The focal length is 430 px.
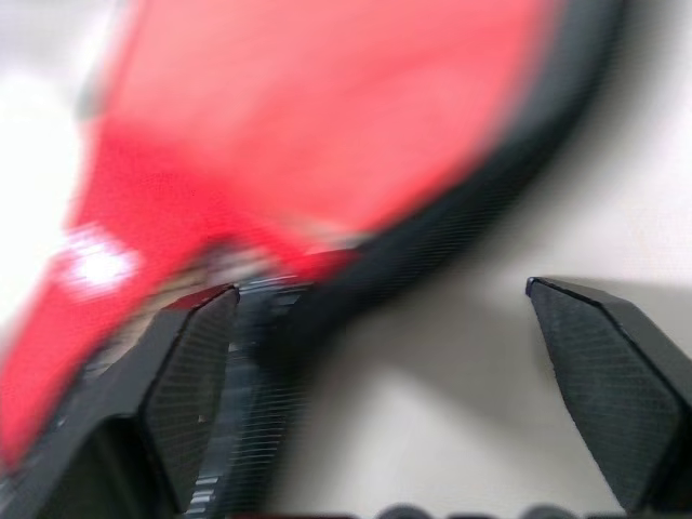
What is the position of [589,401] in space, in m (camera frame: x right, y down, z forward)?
(0.046, 0.026, 0.078)

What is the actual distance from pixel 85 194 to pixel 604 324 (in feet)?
0.536

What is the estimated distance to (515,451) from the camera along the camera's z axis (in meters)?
0.094

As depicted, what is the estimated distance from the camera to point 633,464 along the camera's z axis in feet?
0.222

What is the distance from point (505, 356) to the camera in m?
0.100

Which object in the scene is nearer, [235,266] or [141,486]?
[141,486]

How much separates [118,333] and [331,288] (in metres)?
0.074

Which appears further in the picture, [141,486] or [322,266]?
[322,266]

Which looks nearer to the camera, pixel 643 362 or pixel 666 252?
pixel 643 362

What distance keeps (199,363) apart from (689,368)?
0.078 metres

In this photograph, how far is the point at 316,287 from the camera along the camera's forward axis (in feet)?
0.325

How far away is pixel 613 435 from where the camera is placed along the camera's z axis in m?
0.072

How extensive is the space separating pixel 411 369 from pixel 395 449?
20 mm

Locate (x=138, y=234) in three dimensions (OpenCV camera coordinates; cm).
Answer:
(-6.5, -0.8, 13.7)

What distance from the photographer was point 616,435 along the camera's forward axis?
71mm

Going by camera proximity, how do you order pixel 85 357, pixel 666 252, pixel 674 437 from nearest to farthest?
pixel 674 437 < pixel 666 252 < pixel 85 357

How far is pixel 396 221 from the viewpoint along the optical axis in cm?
10.3

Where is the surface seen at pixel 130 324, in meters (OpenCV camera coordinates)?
(-0.063, 0.020, 0.128)

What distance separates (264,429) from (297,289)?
0.033m

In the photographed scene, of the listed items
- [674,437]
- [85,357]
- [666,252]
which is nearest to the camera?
[674,437]

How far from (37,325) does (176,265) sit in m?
0.061

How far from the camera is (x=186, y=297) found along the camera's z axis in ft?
0.284

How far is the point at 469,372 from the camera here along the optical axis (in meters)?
0.101
